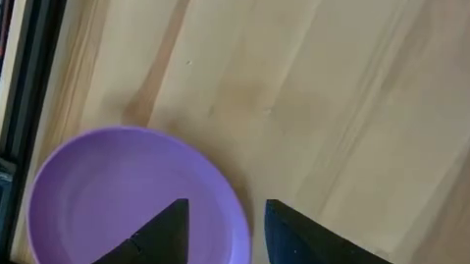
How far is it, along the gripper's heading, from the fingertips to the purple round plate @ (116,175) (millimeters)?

About 160 mm.

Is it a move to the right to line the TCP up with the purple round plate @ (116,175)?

No.

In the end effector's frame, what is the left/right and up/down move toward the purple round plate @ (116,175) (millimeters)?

86 mm left, then 53 mm down.

